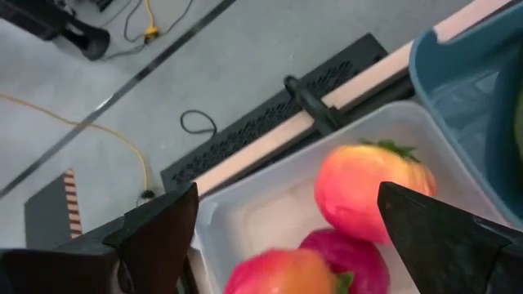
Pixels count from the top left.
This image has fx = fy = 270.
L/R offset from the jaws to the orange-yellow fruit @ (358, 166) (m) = right by 0.047
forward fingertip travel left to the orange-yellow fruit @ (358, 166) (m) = 0.051
